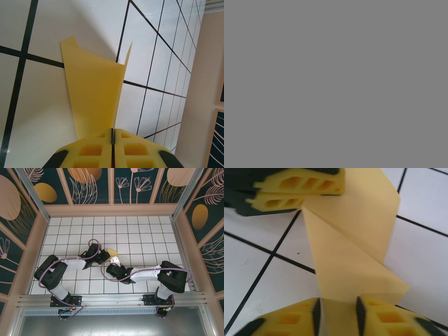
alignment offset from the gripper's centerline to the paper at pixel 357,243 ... 2.0 centimetres right, 1.7 centimetres up
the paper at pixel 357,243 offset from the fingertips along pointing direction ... 6.4 centimetres
